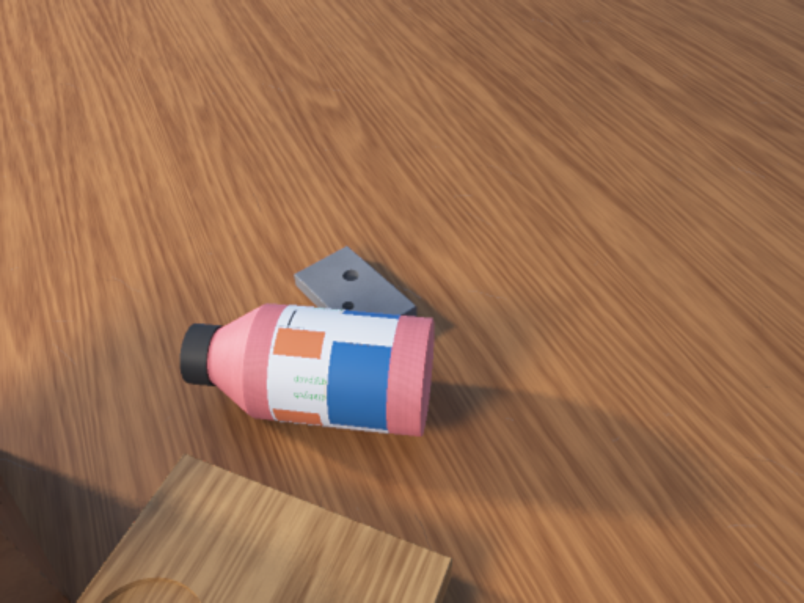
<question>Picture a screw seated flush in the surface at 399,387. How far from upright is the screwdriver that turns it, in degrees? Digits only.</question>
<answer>49</answer>
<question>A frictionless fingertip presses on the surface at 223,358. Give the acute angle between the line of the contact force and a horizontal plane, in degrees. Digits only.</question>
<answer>40</answer>
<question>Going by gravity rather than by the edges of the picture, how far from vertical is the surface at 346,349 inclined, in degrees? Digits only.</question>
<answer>71</answer>
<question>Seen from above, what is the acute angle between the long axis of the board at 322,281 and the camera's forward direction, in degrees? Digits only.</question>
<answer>37</answer>
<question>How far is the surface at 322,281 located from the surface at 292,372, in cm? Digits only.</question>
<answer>10</answer>
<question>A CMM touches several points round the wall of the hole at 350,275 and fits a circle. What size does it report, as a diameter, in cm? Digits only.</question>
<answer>1</answer>
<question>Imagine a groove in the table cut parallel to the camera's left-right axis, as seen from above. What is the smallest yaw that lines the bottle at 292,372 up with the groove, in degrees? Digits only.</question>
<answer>8</answer>
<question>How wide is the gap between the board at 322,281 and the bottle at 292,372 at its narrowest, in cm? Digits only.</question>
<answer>1</answer>
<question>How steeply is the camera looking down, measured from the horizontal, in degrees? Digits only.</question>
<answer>46</answer>
